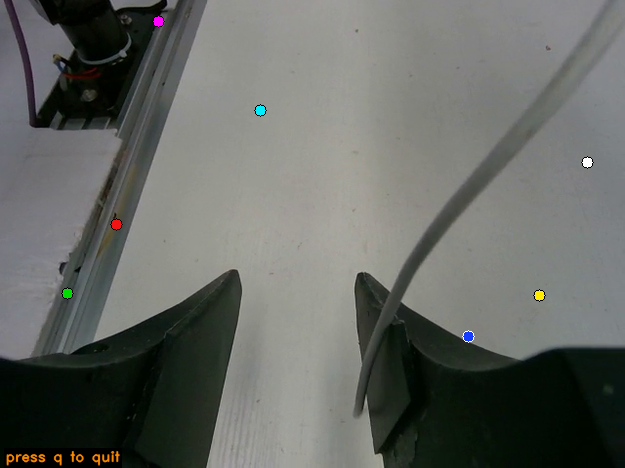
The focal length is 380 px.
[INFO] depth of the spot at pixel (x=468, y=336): 26.9 cm
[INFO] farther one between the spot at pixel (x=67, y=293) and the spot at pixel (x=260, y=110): the spot at pixel (x=260, y=110)
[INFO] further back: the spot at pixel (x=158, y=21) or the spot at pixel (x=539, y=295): the spot at pixel (x=158, y=21)
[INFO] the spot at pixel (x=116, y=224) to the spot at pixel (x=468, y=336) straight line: 32.1 cm
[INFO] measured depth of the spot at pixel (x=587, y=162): 33.6 cm
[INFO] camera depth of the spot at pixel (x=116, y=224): 35.9 cm
